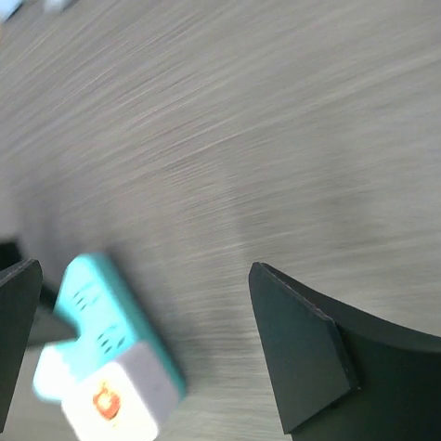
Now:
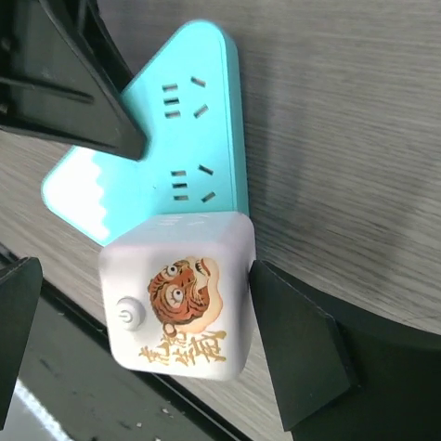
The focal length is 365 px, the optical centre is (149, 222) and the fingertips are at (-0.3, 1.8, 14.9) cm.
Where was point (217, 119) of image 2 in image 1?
[108, 295]
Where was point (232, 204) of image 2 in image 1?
[137, 336]
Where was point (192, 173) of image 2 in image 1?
[107, 332]
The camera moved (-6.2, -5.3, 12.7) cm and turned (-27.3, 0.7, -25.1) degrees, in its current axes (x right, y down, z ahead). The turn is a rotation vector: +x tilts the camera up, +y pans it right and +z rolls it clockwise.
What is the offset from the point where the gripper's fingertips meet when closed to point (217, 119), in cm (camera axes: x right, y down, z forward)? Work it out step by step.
In image 1: (108, 295)
Lens distortion: small
Corrected for the turn = (108, 295) rotated by (27.3, -0.7, 25.1) degrees = (113, 96)
Disparity in x = 113 - 217 = -104 px
Pixels from centre = 113 - 149 = -36 px
Depth = (focal length × move right - pixels from centre × move ahead) / disparity = (365 × (-6.2) - (-36) × 12.7) / (-104) = (-2263 - (-457.2)) / (-104) = -1805.8 / (-104) = 17.4 cm
Right of the camera = (x - centre x) × depth / focal length = (217 - 149) × 17.4 / 365 = 3.2 cm
Down from the camera = (y - centre y) × depth / focal length = (119 - 222) × 17.4 / 365 = -4.9 cm
Offset = (right, down, depth) - fingertips = (3.2, -4.9, 17.4) - (-0.3, 1.8, 14.9) = (3.5, -6.7, 2.5) cm
Would the fingertips close on that exact spot? no
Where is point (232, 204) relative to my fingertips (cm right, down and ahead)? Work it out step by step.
In image 1: (137, 336)
Lens distortion: small
Corrected for the turn = (137, 336) rotated by (27.3, -0.7, 25.1) degrees = (124, 147)
Disparity in x = 124 - 232 = -108 px
Pixels from centre = 124 - 149 = -25 px
Depth = (focal length × move right - pixels from centre × move ahead) / disparity = (365 × (-6.2) - (-25) × 12.7) / (-108) = (-2263 - (-317.5)) / (-108) = -1945.5 / (-108) = 18.0 cm
Right of the camera = (x - centre x) × depth / focal length = (232 - 149) × 18.0 / 365 = 4.1 cm
Down from the camera = (y - centre y) × depth / focal length = (204 - 222) × 18.0 / 365 = -0.9 cm
Offset = (right, down, depth) - fingertips = (4.1, -0.9, 18.0) - (-0.3, 1.8, 14.9) = (4.4, -2.7, 3.1) cm
Would the fingertips close on that exact spot? no
